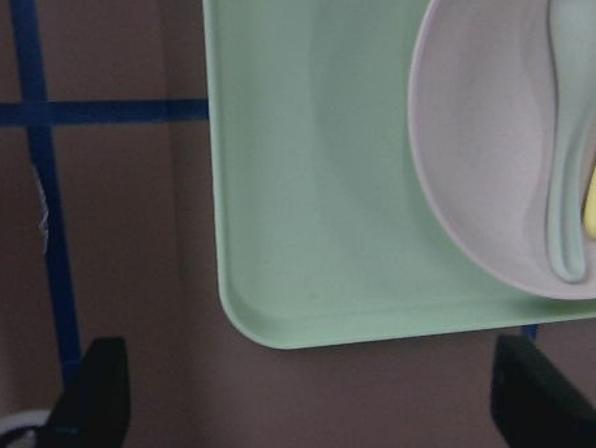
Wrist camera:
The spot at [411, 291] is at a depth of 31 cm.
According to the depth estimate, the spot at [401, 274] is 31 cm from the camera.
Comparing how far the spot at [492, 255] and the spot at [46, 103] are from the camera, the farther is the spot at [492, 255].
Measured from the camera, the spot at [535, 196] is 31 cm away.
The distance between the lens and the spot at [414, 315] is 31 cm.
